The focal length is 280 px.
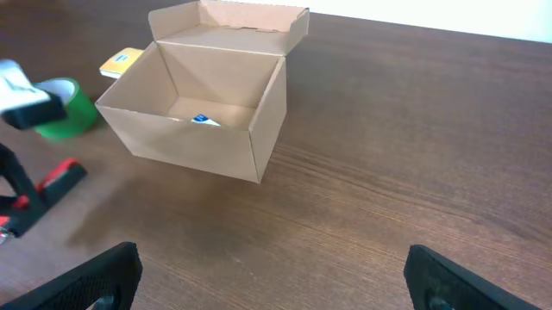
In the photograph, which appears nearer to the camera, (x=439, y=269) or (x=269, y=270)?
(x=439, y=269)

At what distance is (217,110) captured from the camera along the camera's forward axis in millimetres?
447

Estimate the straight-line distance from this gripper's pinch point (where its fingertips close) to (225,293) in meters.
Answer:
0.22

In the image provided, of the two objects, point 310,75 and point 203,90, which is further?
point 310,75

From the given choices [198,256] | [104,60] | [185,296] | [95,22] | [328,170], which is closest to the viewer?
[185,296]

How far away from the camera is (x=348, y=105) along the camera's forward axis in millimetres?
437

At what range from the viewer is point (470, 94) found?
0.44 m

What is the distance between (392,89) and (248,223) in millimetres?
318

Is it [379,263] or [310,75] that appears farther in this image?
[310,75]

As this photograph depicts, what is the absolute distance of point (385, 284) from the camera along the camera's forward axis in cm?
27.9

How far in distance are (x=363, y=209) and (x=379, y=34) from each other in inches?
15.38

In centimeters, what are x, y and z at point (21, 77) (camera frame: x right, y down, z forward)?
(-25.0, -7.6, 27.5)

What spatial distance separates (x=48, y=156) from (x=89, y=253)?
0.19m

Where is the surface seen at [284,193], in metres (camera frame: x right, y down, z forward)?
(0.013, 0.049, 0.349)

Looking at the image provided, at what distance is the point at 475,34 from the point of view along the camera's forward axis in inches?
21.06

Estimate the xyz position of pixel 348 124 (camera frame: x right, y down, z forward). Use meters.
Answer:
(0.111, -0.044, 0.412)

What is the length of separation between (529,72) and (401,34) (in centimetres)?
21.8

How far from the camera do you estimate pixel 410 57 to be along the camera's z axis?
1.651 ft

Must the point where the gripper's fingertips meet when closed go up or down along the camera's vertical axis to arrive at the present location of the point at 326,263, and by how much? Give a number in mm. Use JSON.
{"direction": "down", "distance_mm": 81}

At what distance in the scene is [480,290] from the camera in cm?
6.3

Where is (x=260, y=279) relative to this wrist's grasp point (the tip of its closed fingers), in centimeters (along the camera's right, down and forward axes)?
(-1.3, 9.5, 19.4)

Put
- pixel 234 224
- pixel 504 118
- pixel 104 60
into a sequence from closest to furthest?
1. pixel 234 224
2. pixel 504 118
3. pixel 104 60

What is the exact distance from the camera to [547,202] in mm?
320

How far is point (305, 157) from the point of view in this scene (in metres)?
0.38

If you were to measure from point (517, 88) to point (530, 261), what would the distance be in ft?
0.96

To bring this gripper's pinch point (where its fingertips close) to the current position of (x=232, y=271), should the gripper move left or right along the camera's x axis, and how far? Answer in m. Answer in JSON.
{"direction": "left", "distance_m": 0.043}

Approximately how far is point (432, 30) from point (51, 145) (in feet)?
2.32
